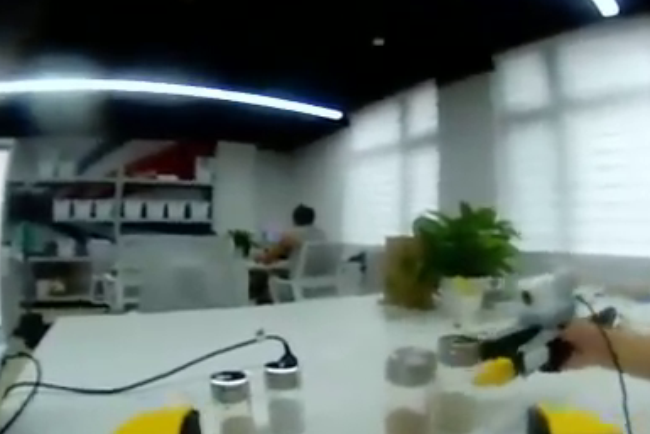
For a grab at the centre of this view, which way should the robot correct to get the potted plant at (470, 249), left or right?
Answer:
Right
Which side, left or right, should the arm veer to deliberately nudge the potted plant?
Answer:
Right
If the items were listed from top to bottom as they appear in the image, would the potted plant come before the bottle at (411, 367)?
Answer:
Yes
